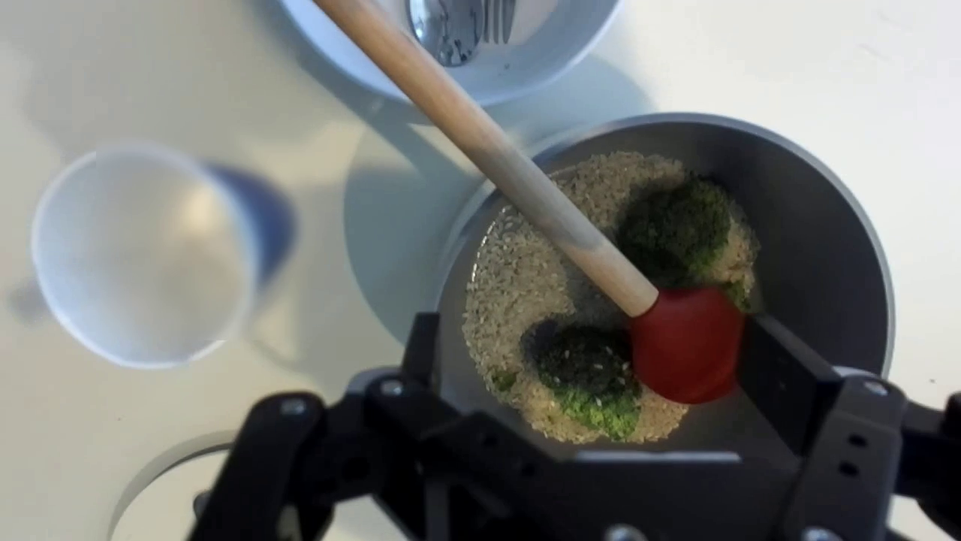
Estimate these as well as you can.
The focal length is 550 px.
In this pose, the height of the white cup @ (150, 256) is 12 centimetres.
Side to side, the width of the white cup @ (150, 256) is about 9 centimetres.
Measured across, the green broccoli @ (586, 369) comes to 4 centimetres.
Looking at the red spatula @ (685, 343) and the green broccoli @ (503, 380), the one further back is the green broccoli.
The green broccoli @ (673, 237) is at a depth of 30 centimetres.
